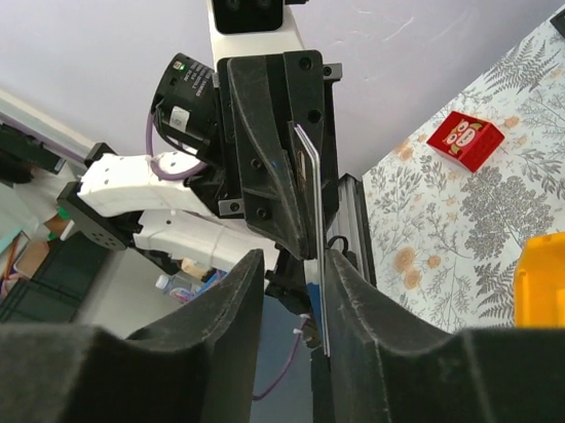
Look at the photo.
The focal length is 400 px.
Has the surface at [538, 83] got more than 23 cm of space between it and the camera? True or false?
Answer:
True.
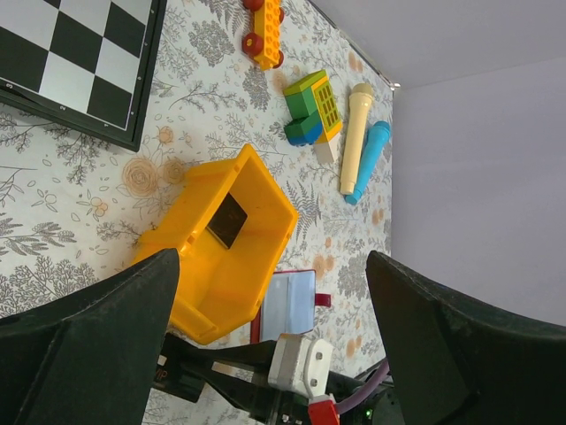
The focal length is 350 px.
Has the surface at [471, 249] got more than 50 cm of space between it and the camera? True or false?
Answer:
True.
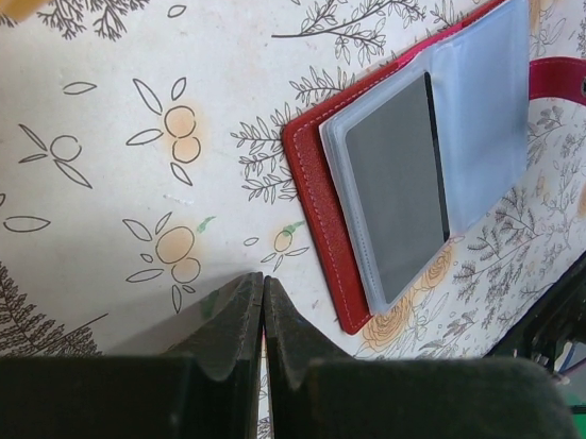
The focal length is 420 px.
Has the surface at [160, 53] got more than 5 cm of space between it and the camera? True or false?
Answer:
True.
